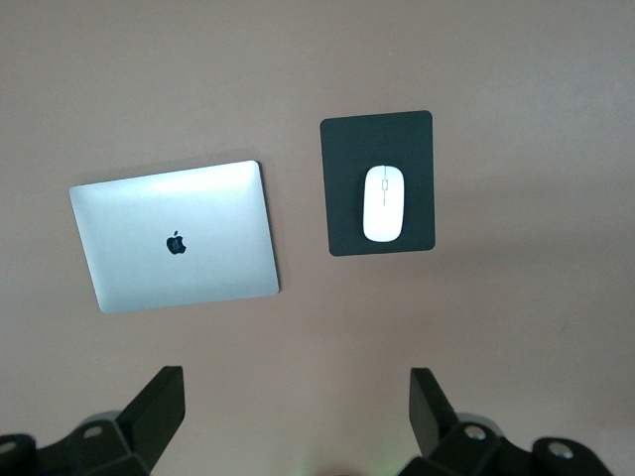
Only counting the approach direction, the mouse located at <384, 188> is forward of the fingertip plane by 16.0 inches.
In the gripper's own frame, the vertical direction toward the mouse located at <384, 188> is up.
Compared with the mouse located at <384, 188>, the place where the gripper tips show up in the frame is lower.
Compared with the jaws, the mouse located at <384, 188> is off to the right.
